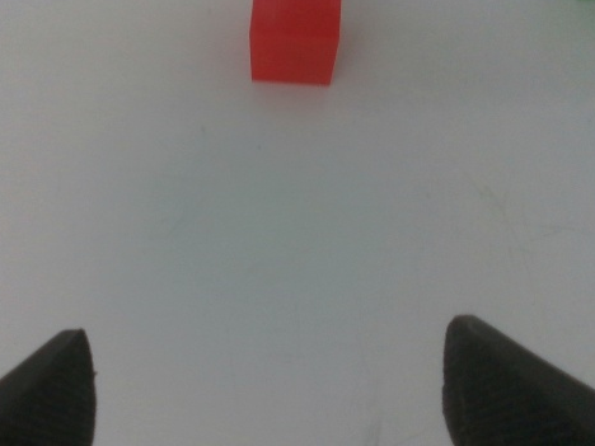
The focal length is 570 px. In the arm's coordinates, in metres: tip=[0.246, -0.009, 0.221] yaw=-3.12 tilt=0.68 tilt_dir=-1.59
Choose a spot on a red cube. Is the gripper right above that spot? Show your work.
Red cube: at (293, 34)
Going straight down, the gripper lands at: (259, 392)
Offset right in the image ≈ 0.024 m
Offset up in the image ≈ 0.192 m
Image right, in the arm's axes = (cos(yaw), sin(yaw)) = (cos(-3.12), sin(-3.12)) = (-1.000, -0.022)
Image up, in the arm's axes = (-sin(yaw), cos(yaw)) = (0.022, -1.000)
Move = offset right × image right + offset up × image up = 0.024 × (-1.000, -0.022) + 0.192 × (0.022, -1.000) = (-0.020, -0.193) m
Target = tip + move = (0.246, -0.009) + (-0.020, -0.193) = (0.226, -0.202) m
Length of the move = √((-0.020)² + (-0.193)²) = 0.194 m
Lined up (within 0.02 m)? 0.194 ≥ 0.02, so no
